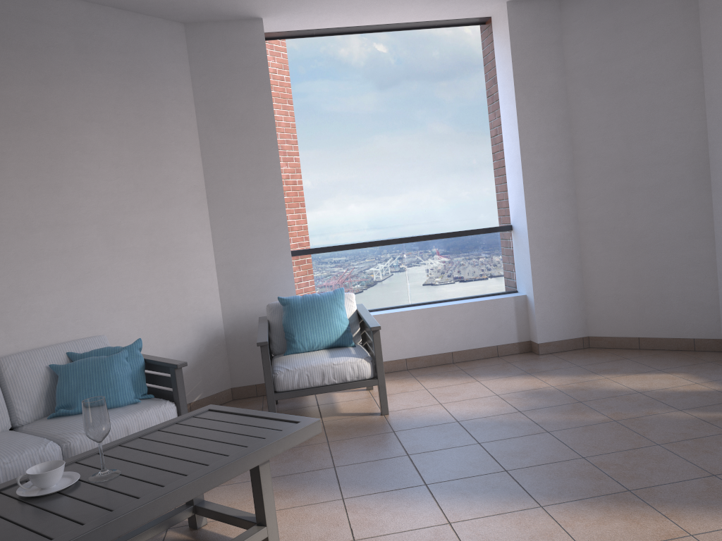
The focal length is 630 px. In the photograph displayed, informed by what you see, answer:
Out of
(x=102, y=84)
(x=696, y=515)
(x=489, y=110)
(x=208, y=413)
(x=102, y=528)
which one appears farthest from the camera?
(x=489, y=110)

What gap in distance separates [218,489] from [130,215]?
2.02 m

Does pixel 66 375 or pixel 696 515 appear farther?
pixel 66 375

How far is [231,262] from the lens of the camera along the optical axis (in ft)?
15.9

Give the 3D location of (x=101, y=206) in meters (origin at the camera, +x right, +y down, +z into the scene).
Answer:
(-1.70, -0.42, 4.10)

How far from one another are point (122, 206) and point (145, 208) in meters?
0.18

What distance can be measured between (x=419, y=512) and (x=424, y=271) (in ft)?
9.60

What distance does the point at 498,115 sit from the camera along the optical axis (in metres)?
5.49

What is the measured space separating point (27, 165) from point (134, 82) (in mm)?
996

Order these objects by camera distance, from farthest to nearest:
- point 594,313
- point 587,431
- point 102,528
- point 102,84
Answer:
point 594,313
point 102,84
point 587,431
point 102,528

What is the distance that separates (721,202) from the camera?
4524mm

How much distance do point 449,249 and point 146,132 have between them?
2628 mm

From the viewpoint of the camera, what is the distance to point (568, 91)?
16.8ft

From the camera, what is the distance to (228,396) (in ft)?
16.0

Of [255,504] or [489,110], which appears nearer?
[255,504]

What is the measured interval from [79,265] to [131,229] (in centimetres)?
45

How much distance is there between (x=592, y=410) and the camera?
3.75 metres

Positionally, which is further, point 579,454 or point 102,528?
point 579,454

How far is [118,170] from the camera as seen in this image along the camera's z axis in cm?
421

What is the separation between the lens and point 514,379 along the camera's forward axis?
15.1 feet

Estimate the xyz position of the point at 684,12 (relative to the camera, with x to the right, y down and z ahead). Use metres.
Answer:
(2.36, -1.89, 4.57)

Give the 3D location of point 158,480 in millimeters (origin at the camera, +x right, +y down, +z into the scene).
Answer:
(-697, 723, 2157)

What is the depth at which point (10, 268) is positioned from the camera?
3633mm
